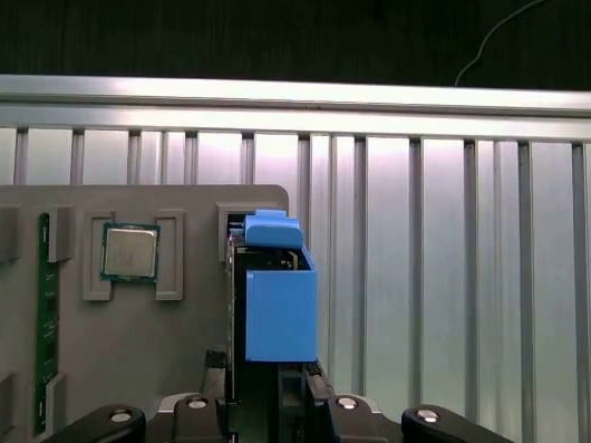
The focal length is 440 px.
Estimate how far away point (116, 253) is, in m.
0.284
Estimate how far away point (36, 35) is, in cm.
114.1
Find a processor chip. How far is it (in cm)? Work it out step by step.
Location: (128, 242)
Edge pixels: (128, 280), (131, 224)
Apparent size = sqrt((131 - 128)^2 + (280 - 224)^2) = 56 px
Physical size: about 3.6 cm
Depth = focal length * physical size / apparent size = 440 * 3.6 / 56 = 28.3 cm
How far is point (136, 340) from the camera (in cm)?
29.3
